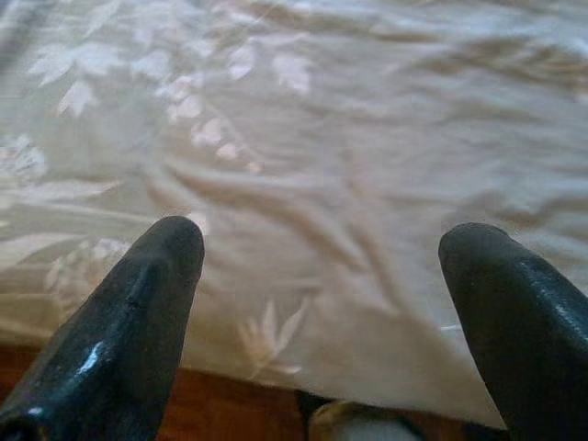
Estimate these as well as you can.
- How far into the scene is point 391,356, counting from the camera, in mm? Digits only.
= 261
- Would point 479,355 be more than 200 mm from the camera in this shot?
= No
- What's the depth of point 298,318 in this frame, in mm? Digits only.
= 262
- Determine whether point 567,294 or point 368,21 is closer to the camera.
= point 567,294
